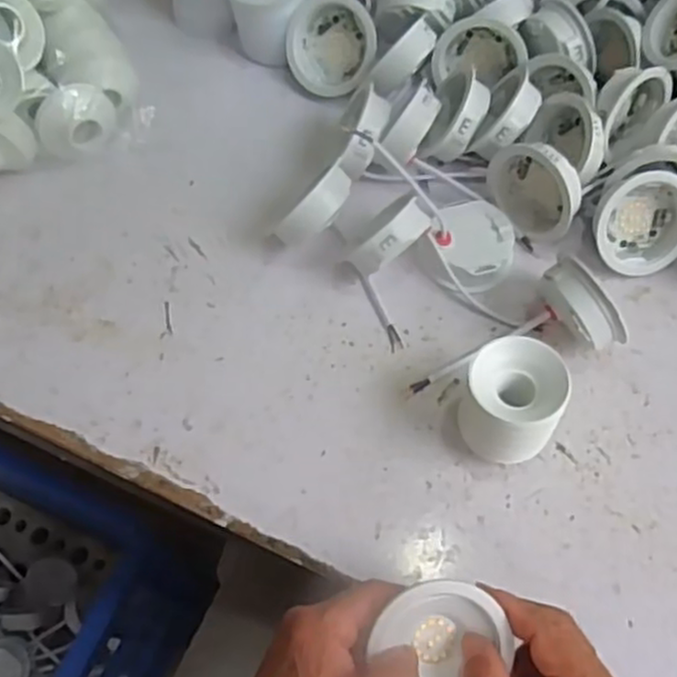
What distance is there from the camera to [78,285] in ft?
1.729

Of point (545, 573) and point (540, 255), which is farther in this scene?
point (540, 255)

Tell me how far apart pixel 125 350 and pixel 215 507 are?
12.6cm

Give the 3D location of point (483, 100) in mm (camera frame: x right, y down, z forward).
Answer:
(104, -169, 528)

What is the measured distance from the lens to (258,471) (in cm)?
46.5

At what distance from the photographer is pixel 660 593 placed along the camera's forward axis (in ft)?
1.402

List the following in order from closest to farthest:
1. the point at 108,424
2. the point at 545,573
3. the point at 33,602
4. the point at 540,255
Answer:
the point at 545,573 < the point at 108,424 < the point at 540,255 < the point at 33,602

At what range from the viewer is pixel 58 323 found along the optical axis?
1.684 ft

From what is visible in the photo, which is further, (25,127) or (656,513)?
(25,127)

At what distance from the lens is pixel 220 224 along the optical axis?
548mm

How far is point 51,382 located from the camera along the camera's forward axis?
1.611ft

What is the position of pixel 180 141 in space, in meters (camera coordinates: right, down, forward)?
(-0.121, -0.151, 0.579)

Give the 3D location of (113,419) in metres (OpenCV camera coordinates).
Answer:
(-0.145, 0.053, 0.478)

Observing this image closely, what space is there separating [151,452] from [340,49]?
347mm

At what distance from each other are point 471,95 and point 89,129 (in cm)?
28.0

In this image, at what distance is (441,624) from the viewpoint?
374 mm

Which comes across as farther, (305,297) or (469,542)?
(305,297)

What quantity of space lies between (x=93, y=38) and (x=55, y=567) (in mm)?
789

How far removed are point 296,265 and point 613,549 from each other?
28.3cm

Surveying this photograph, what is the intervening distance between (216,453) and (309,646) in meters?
0.159

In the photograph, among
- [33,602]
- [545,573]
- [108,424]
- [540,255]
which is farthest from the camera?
[33,602]

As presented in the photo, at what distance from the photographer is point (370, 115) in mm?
518

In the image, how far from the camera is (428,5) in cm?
57.1
